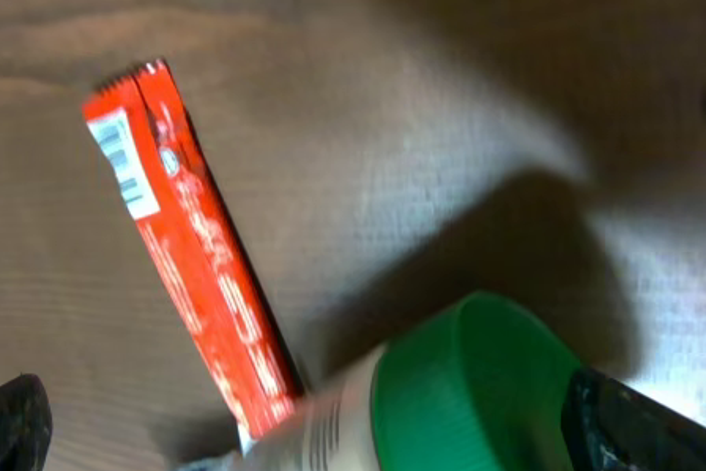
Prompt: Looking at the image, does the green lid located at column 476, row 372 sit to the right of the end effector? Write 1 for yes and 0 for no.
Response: 1

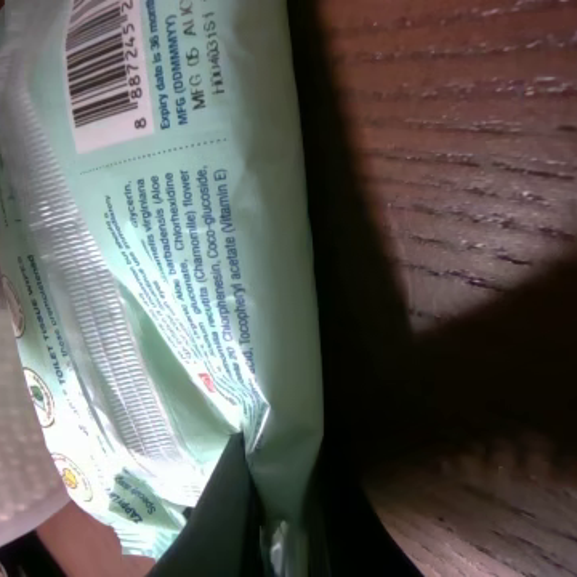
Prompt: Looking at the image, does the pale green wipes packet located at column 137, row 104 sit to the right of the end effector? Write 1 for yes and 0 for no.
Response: 0

